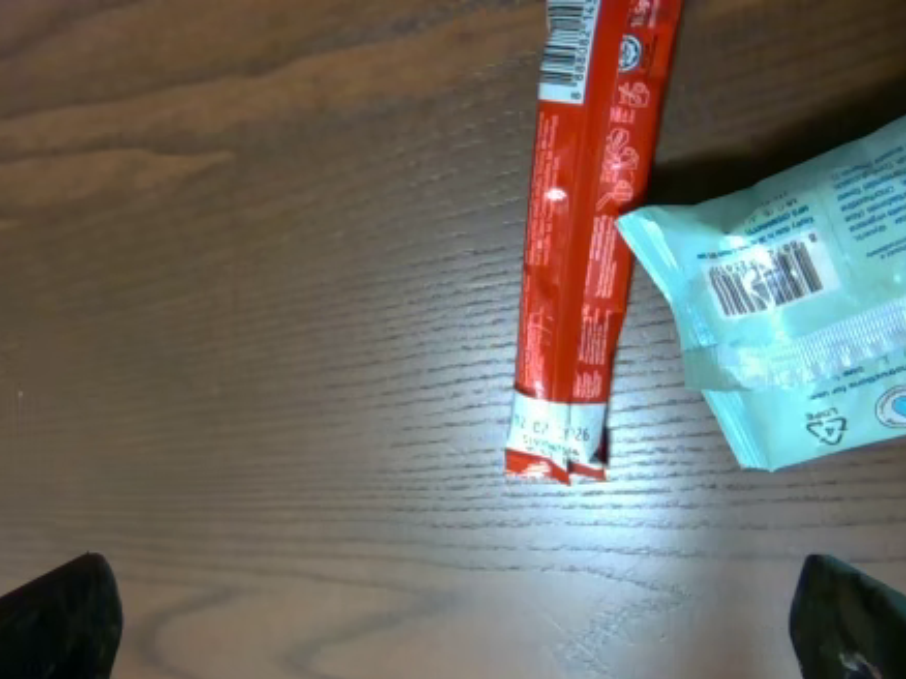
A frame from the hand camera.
> Needed: the hand-frame displacement taking the fingertips to the wipes pack near (888, 290).
Right by 0.098 m, up by 0.025 m, forward by 0.072 m
> how far should the hand go to the side and up or down to be in front of the barcode near (768, 280)
Right by 0.075 m, up by 0.025 m
> Give me the in-plane correction for aiming the gripper at the red stick pack near (607, 61).
Right by 0.037 m, up by 0.072 m
